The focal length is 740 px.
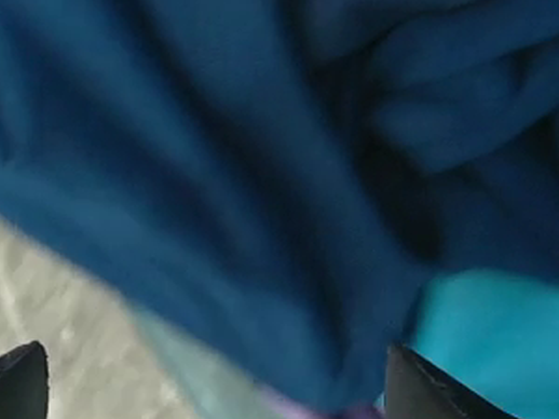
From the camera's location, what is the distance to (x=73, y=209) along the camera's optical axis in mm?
192

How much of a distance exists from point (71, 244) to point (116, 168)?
2.40 inches

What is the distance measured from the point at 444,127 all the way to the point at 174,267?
78 mm

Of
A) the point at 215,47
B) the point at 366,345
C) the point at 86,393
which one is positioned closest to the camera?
the point at 215,47

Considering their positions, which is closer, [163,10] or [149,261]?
[163,10]

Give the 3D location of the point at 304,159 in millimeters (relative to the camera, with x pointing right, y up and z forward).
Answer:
(5, 11, 165)

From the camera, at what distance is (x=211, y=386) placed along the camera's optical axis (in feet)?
0.769

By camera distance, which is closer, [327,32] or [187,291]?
[327,32]

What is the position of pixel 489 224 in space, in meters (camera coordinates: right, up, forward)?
(0.048, -0.004, 0.171)

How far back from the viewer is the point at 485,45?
152mm

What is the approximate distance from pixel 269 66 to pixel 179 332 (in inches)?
3.70

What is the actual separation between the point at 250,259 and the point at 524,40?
0.075m

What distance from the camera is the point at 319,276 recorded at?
17.8cm

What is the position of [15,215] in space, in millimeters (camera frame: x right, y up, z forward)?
(-83, -2, 226)

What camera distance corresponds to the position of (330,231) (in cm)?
17.2

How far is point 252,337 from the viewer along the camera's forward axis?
0.195m

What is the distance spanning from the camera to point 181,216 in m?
0.175

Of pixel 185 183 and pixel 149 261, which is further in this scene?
pixel 149 261

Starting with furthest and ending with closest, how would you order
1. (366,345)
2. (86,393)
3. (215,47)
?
(86,393) > (366,345) > (215,47)

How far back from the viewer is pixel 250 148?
0.547 feet

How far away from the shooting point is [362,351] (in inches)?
7.41

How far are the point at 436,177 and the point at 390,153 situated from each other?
1.3 cm

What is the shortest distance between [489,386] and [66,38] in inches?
5.11
